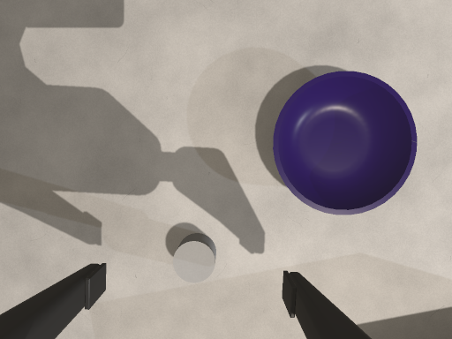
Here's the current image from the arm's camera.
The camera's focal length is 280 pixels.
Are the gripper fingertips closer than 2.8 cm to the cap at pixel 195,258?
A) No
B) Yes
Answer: B
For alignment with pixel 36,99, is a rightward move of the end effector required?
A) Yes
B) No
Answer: B
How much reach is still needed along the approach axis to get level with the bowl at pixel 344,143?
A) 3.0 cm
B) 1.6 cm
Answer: A
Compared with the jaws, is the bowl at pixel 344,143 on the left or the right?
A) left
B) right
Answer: B
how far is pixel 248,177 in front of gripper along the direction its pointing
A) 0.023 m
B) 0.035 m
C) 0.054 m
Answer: B
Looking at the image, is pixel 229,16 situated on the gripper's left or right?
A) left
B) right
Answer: B
